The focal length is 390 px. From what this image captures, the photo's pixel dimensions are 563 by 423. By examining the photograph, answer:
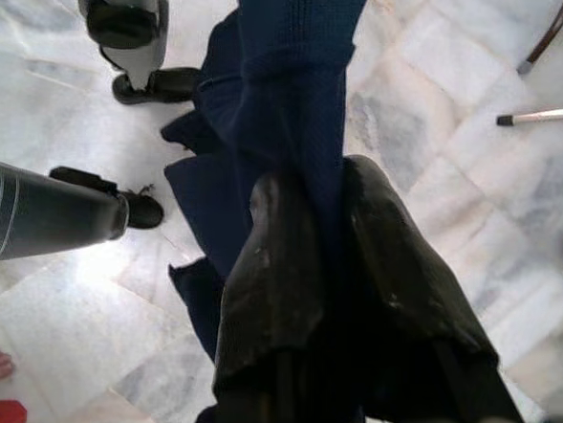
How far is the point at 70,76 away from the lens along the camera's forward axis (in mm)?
754

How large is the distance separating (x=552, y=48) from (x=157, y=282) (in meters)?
1.075

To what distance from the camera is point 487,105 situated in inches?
35.98

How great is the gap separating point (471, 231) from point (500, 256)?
99 mm

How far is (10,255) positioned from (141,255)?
0.503m

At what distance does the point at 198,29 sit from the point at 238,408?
845 mm

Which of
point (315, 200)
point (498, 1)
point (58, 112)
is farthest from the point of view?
point (498, 1)

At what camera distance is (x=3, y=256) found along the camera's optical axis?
30.4 centimetres

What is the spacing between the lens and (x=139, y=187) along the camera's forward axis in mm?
795

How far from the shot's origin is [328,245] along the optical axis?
6.8 centimetres

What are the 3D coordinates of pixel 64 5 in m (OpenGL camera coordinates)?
(-0.429, 0.408, -0.744)

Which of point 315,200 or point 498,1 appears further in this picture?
point 498,1

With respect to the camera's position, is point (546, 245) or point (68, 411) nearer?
point (68, 411)

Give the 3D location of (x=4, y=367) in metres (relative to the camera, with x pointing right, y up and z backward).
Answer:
(-0.567, -0.318, -0.773)

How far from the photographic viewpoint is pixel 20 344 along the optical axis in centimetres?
77.9

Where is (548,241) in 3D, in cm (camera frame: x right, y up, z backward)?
(66.0, -7.4, -95.6)

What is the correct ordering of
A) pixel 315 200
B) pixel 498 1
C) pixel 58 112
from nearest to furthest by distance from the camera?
pixel 315 200 < pixel 58 112 < pixel 498 1

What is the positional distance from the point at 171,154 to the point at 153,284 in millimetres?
278

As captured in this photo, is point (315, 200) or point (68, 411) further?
point (68, 411)

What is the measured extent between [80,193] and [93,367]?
0.585 metres

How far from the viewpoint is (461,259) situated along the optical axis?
0.925m

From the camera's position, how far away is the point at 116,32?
40.3 cm

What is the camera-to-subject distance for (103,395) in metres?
0.809
